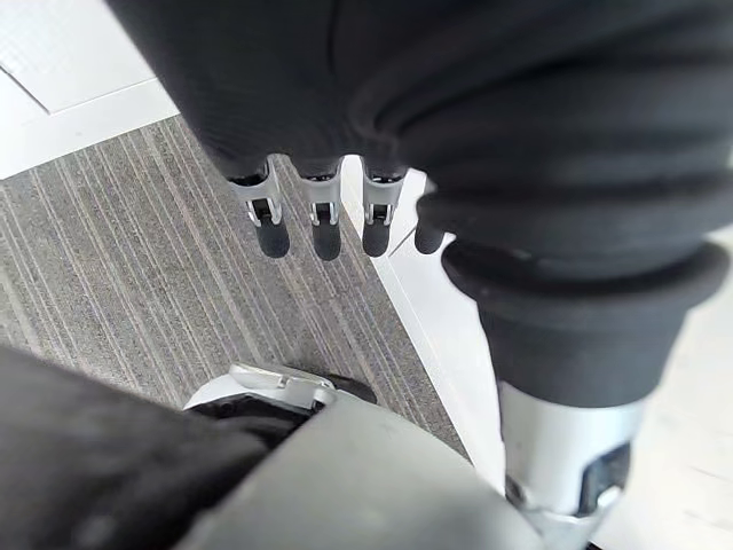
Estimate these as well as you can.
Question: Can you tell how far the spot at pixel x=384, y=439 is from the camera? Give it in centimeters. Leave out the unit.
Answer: 6.9

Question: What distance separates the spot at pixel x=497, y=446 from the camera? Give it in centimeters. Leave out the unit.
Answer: 48.5

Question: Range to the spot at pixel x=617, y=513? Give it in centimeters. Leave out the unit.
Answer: 28.6

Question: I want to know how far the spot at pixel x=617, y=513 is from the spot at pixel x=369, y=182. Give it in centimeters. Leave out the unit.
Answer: 33.9

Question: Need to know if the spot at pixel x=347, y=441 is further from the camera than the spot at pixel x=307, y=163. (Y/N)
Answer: N

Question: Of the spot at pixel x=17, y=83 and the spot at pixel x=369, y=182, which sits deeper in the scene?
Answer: spot at pixel x=17, y=83

